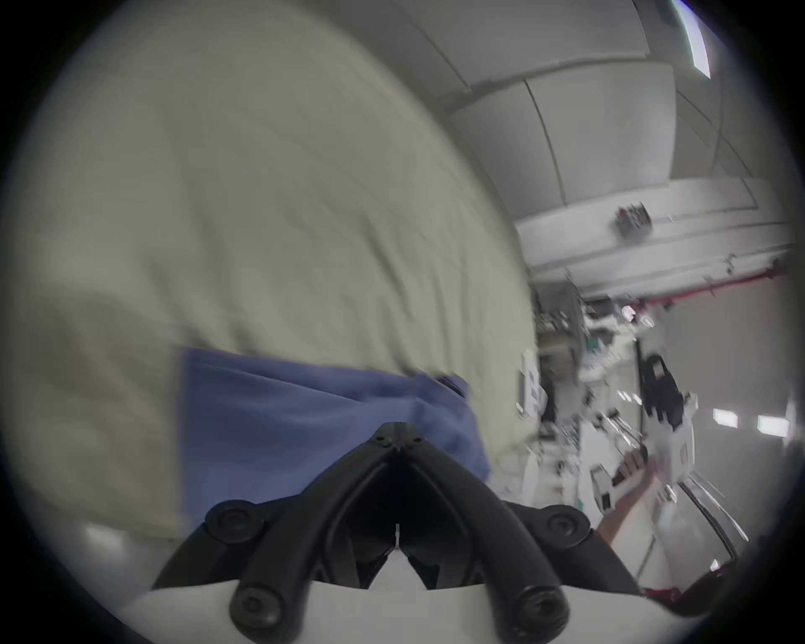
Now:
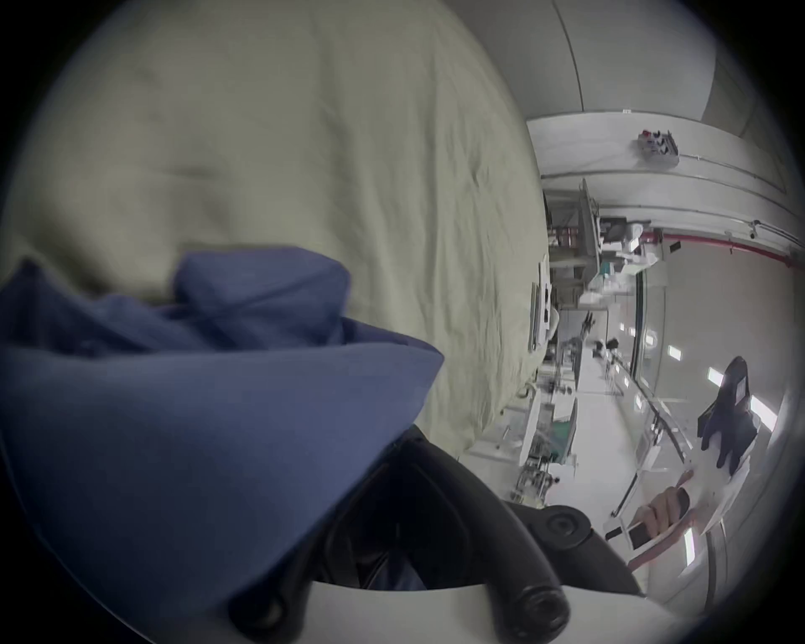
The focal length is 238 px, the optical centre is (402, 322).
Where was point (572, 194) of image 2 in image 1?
[559, 284]
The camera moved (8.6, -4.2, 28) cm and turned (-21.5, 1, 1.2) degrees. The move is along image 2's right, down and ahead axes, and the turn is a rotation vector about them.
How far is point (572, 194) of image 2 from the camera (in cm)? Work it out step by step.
Match in image 1: (559, 284)
Lens distortion: too large to triangulate
Depth ≈ 138.1 cm
